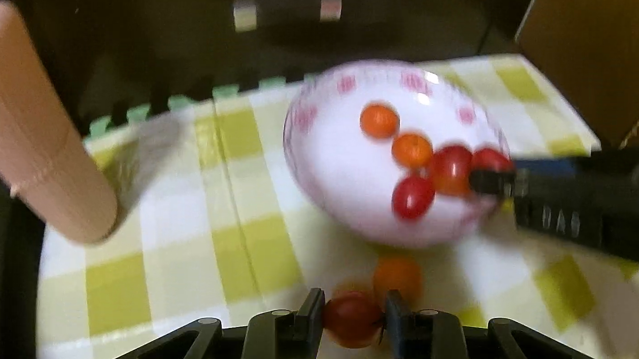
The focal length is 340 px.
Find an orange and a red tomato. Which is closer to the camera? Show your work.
Orange: pixel (379, 120), depth ≈ 25.8 cm
Red tomato: pixel (414, 195), depth ≈ 22.7 cm
Depths: 22.7 < 25.8
Answer: red tomato
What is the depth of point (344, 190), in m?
0.246
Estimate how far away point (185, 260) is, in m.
0.212
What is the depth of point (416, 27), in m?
0.297
